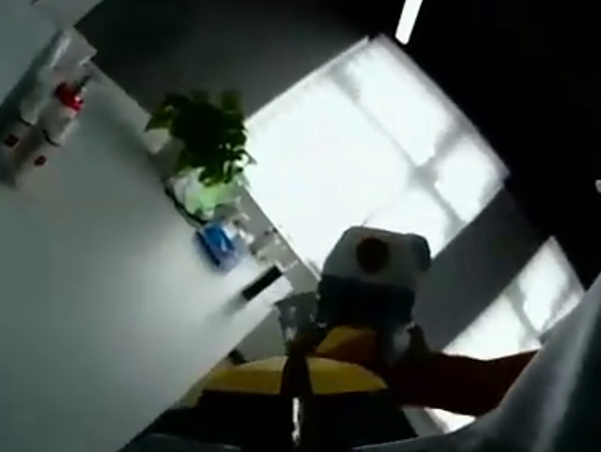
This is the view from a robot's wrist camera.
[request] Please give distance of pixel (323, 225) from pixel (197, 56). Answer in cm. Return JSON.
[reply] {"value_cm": 182.9}
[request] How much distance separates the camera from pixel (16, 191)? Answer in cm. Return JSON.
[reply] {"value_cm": 29.6}
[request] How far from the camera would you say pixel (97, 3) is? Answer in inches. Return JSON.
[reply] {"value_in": 82.0}
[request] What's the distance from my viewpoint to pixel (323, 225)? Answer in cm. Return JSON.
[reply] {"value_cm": 253.1}
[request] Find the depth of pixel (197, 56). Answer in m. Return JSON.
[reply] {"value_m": 2.607}
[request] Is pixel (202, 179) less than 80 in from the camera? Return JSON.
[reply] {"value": true}
